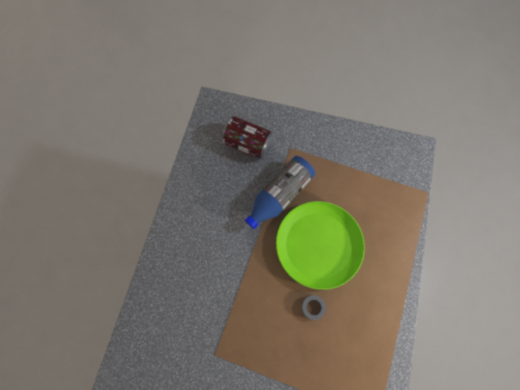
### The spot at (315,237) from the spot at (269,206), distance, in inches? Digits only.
5

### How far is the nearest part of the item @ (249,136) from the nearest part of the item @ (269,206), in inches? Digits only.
2

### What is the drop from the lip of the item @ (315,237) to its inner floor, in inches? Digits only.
1

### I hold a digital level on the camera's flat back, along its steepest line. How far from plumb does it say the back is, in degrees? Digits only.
72

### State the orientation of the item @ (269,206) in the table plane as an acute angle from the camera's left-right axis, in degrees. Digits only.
48

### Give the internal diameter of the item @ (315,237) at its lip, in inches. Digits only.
8

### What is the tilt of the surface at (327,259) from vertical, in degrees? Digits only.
90

